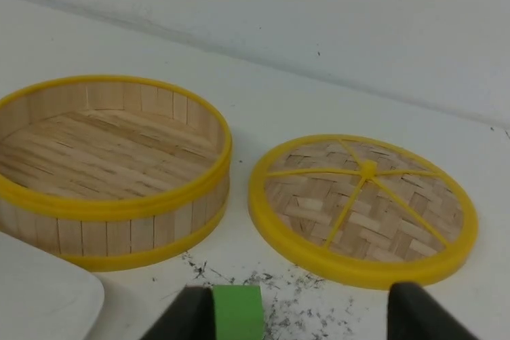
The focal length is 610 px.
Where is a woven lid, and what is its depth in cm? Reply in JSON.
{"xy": [362, 212], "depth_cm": 55.1}
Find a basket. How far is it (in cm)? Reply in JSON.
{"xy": [100, 150], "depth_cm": 59.2}
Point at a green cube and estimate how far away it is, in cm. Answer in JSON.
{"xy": [239, 313], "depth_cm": 43.3}
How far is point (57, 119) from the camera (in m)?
0.620
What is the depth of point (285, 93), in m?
0.791
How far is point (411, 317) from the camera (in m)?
0.099
